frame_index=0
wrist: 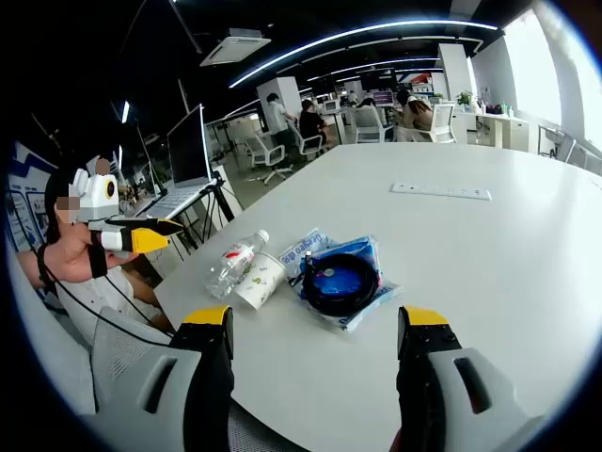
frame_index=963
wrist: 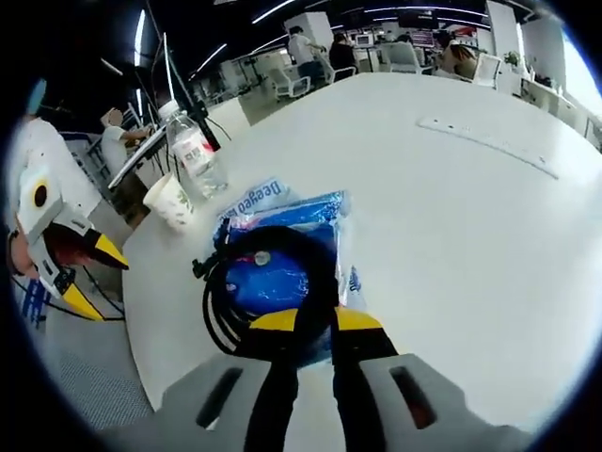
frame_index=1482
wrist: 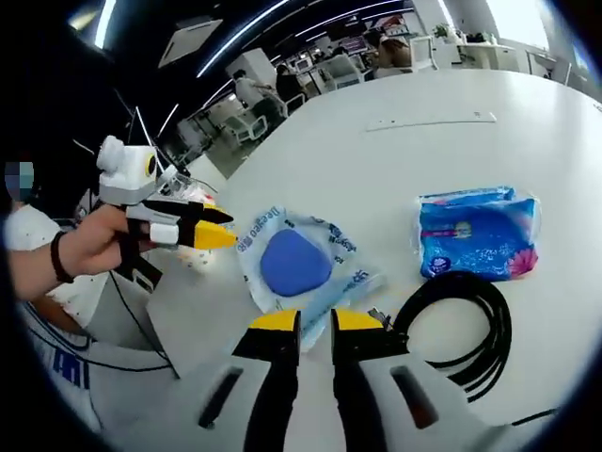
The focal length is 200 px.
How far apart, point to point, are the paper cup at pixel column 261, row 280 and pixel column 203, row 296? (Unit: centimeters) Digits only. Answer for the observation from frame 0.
16.9
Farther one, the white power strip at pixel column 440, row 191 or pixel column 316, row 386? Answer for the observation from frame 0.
white power strip at pixel column 440, row 191
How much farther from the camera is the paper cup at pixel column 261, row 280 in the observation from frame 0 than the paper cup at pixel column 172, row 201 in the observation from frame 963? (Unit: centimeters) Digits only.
5.9
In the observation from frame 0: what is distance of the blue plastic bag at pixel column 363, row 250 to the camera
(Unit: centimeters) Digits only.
30.0
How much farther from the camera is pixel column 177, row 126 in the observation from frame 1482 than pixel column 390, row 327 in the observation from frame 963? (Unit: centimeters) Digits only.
398.8
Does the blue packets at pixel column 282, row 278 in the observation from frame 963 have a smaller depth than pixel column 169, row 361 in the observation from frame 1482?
Yes
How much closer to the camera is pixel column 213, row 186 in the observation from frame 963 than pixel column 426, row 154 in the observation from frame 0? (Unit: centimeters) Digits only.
40.4
